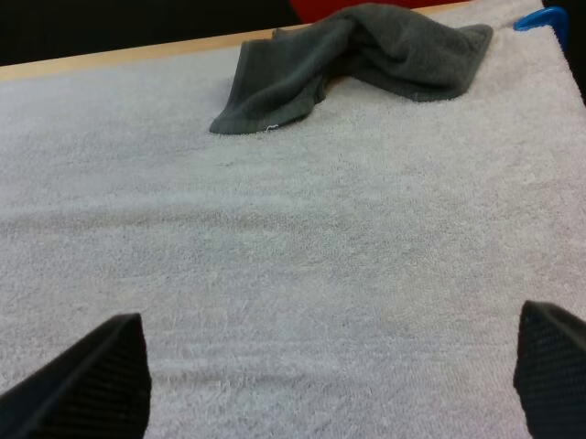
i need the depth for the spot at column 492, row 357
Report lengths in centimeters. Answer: Approx. 34.0 cm
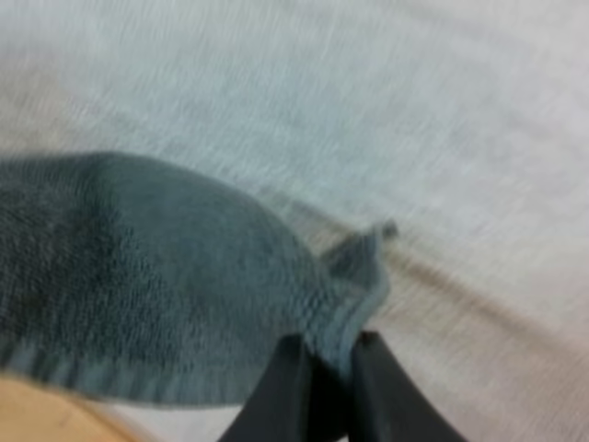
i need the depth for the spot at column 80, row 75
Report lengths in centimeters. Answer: Approx. 50.6 cm
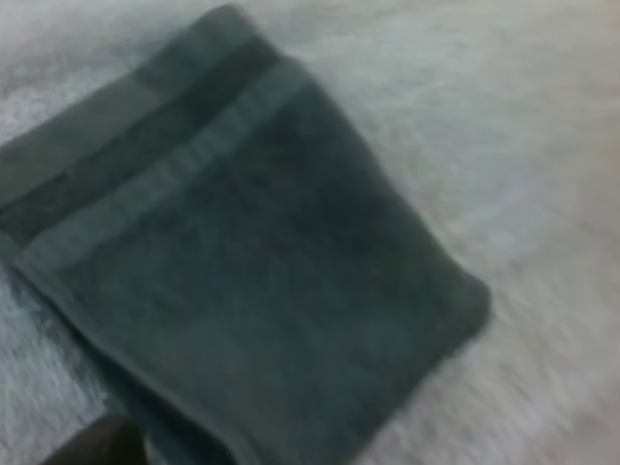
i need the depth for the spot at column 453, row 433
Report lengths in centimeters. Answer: Approx. 33.3 cm
